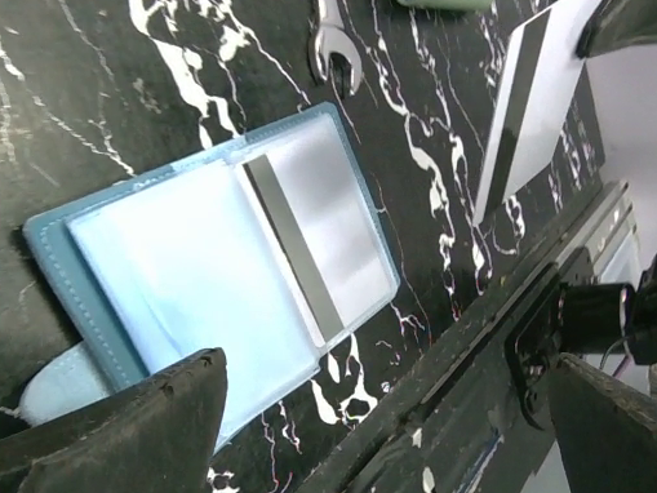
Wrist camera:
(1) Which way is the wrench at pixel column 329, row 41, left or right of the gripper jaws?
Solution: left
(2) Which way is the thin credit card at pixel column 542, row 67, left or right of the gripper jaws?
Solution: right
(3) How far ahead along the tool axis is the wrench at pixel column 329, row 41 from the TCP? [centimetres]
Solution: 19.7 cm
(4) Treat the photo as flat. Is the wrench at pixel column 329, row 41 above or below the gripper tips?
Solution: above
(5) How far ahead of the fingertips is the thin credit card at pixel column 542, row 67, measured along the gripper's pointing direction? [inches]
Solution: 3.7 in
